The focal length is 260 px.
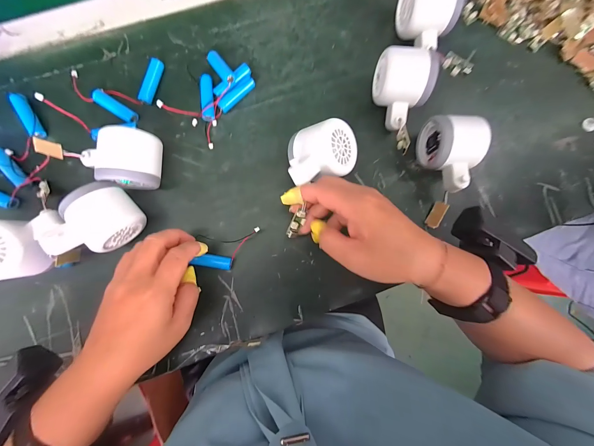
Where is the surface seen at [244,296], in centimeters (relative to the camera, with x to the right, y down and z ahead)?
(-6.2, 8.7, 30.3)

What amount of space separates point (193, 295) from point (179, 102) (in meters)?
0.227

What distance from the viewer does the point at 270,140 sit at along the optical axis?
1.035 ft

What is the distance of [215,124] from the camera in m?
0.312

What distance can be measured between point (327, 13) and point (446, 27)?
0.467 feet

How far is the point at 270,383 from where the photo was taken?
0.874 feet

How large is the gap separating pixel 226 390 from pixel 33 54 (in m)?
0.439

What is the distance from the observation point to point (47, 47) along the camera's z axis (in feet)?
0.979

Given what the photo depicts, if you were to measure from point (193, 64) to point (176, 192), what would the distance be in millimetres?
157

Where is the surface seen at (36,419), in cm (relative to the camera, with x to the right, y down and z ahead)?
(-20.6, 15.6, 20.3)

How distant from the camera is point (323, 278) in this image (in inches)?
12.16

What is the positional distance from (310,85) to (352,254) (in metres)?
0.228

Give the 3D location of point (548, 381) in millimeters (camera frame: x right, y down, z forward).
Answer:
(206, 130, 210)

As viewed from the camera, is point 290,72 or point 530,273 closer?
point 290,72

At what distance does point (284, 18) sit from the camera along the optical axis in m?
0.322

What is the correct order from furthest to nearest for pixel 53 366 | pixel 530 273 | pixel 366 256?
pixel 530 273 > pixel 53 366 > pixel 366 256

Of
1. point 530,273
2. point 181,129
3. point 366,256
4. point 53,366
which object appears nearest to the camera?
point 366,256

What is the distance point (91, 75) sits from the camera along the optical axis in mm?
304

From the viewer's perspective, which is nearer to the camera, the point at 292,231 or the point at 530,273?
the point at 292,231

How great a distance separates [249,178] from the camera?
1.026 ft

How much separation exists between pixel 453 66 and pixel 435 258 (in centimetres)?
23.2

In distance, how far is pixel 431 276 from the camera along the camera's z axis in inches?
8.09

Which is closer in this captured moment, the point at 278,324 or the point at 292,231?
the point at 292,231
